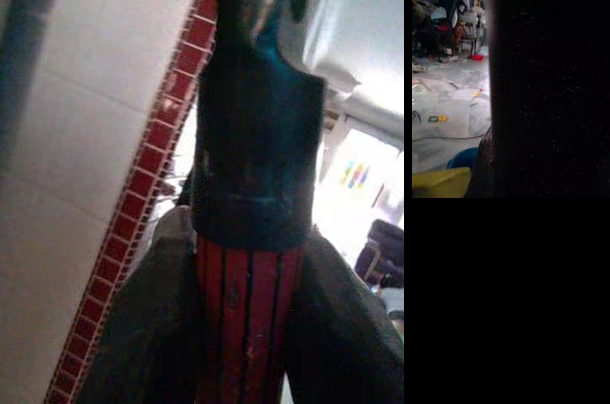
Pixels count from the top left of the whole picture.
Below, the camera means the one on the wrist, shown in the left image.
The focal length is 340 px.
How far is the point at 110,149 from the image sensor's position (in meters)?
0.662

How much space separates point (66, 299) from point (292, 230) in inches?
30.44

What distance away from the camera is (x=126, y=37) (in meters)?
0.622

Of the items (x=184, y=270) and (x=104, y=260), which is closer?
(x=184, y=270)

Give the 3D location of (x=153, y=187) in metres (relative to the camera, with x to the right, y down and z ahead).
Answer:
(-0.089, -0.026, 0.638)

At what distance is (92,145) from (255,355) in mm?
664

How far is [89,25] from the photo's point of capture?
641 mm

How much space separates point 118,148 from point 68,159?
118 millimetres

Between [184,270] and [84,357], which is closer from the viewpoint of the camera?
[184,270]

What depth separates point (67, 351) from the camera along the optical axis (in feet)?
2.452

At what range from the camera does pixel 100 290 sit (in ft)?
2.298

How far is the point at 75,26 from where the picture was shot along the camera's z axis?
0.649 metres

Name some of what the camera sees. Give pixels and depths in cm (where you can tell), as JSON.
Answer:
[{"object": "red broom handle", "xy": [250, 312], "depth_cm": 6.2}, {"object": "pale tiled wall", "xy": [66, 168], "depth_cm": 70.0}, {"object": "dark sofa", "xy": [402, 247]}]

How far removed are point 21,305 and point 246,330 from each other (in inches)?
33.72

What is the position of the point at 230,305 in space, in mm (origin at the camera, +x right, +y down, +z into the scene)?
(5, 19, 62)

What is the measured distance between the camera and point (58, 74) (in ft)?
2.220

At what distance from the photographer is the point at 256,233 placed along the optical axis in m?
0.057
